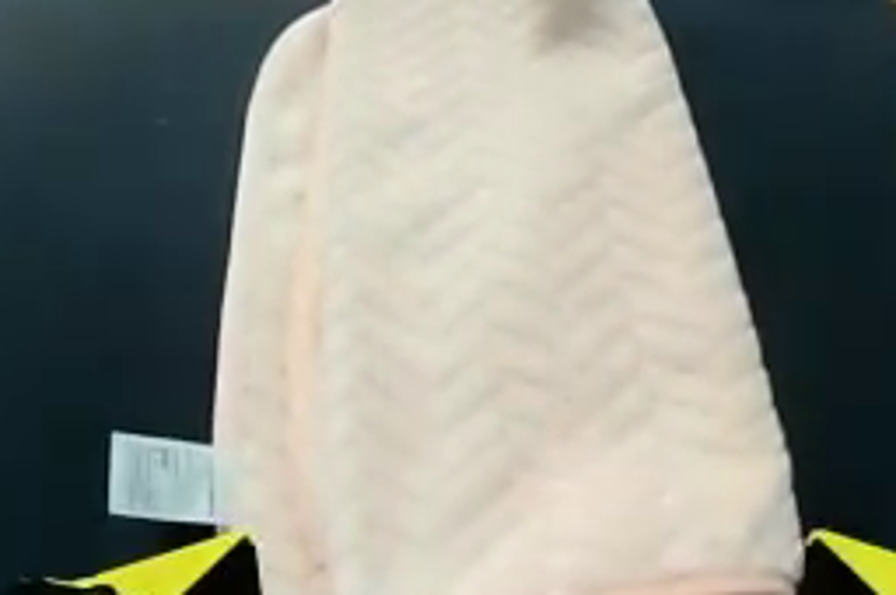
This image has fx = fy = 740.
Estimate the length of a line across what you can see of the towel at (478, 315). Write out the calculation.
Real size ≈ 20.3 cm
Opposite edges: (219, 394), (725, 242)
Size in the image = sqrt((725 - 219)^2 + (394 - 242)^2) = 528 px
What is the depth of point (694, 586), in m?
0.201
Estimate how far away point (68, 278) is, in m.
0.295
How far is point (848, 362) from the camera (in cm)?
29.4
